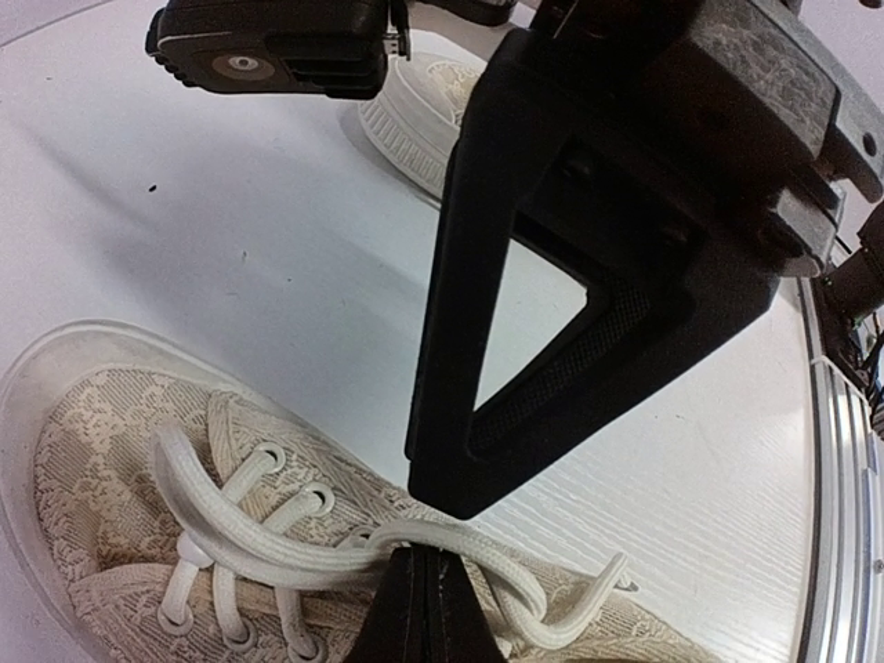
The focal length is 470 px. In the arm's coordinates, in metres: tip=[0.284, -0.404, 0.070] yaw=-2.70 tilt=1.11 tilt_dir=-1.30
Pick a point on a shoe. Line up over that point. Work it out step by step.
Shoe: pixel (195, 525)
Going straight down, the gripper lands at: (370, 582)
Error right in the picture ~ -0.052 m
Error up in the picture ~ 0.002 m
Picture right, in the arm's axes = (cos(yaw), sin(yaw)) = (cos(-2.70), sin(-2.70)) = (-0.904, -0.427)
Picture up, in the arm's axes = (-sin(yaw), cos(yaw)) = (0.427, -0.904)
Move = error right * picture right + error up * picture up = -0.052 * (-0.904, -0.427) + 0.002 * (0.427, -0.904) = (0.048, 0.020) m
New position = tip + move = (0.284, -0.404) + (0.048, 0.020) = (0.332, -0.384) m
Distance to move = sqrt(0.048**2 + 0.020**2) = 0.052 m
Lined up already (within 0.02 m)? 0.052 >= 0.02, so no
